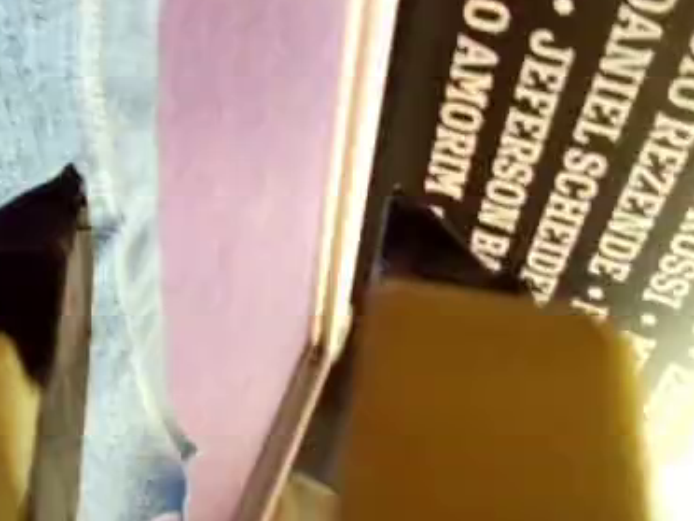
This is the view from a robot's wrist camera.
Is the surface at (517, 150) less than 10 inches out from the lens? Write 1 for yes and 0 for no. 0
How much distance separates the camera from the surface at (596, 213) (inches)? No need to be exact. 28
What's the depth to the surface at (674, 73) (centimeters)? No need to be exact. 61
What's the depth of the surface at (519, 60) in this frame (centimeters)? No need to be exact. 63
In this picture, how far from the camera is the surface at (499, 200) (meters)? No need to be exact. 0.73
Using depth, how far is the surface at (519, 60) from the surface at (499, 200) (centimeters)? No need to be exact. 13
